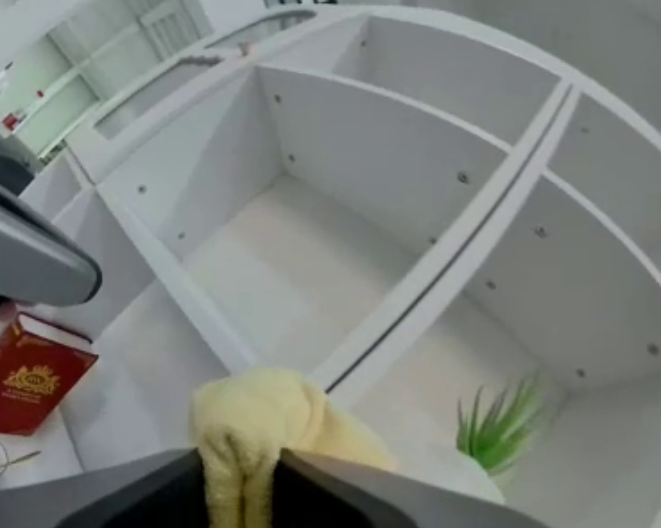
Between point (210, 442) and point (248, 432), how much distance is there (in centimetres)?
1.5

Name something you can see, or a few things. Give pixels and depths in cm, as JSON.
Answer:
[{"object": "cloth", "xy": [255, 437], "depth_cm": 8.2}]

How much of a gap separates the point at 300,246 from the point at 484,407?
39.6 centimetres

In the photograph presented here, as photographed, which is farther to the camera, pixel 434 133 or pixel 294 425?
pixel 434 133

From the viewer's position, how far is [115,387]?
15.63 inches

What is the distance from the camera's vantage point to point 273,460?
82mm

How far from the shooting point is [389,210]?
0.459 metres

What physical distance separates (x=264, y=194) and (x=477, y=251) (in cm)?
47.2

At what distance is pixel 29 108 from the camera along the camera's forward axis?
3.121m

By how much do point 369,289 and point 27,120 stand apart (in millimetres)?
7381

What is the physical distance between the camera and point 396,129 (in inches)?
13.33

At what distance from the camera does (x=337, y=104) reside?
37.0 centimetres

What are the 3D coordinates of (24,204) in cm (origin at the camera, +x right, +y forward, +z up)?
(-16.0, 8.9, 4.4)

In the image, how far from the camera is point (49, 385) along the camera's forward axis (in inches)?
10.89

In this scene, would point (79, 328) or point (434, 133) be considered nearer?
point (434, 133)

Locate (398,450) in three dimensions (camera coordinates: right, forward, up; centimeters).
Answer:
(10.8, 32.4, -24.5)

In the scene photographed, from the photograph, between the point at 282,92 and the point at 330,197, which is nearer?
the point at 282,92

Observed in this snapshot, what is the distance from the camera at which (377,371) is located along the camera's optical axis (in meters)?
0.162
